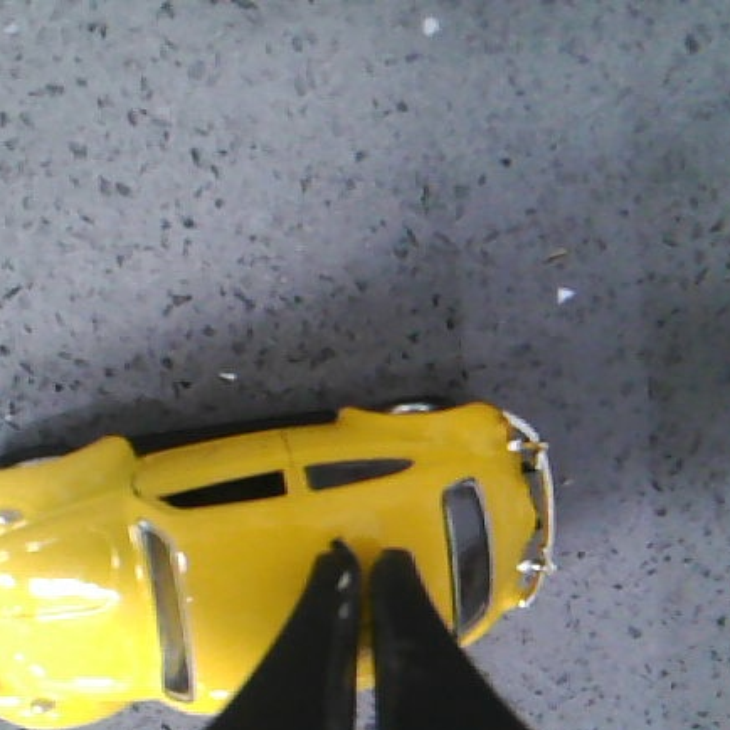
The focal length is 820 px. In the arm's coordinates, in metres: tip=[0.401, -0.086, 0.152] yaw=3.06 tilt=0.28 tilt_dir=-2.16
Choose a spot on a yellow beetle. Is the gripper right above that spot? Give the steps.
Yellow beetle: pixel (266, 539)
Spot straight below the gripper: (320, 514)
Gap right in the picture ~ -0.013 m
Gap up in the picture ~ 0.008 m, after correcting for the viewing angle (in raw pixels, the point is below the landing spot)
Picture right, in the arm's axes = (cos(yaw), sin(yaw)) = (cos(3.06), sin(3.06)) = (-0.997, 0.082)
Picture up, in the arm's axes = (-sin(yaw), cos(yaw)) = (-0.082, -0.997)
Move = gap right * picture right + gap up * picture up = -0.013 * (-0.997, 0.082) + 0.008 * (-0.082, -0.997) = (0.012, -0.009) m
Goal = tip + move = (0.401, -0.086) + (0.012, -0.009) = (0.413, -0.095) m
Distance to move = sqrt(0.012**2 + (-0.009)**2) = 0.015 m
Lined up (within 0.02 m)? 0.015 < 0.02, so yes
